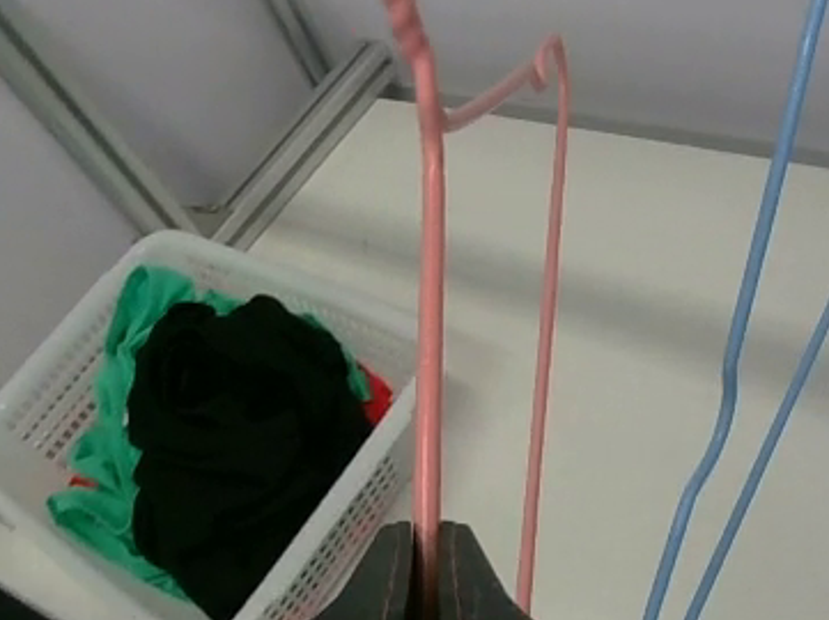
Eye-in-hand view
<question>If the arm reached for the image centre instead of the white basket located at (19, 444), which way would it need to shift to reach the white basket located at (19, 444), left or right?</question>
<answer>left</answer>
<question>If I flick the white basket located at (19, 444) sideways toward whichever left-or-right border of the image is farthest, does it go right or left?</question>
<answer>right</answer>
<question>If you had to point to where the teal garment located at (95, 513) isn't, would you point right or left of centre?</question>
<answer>right</answer>
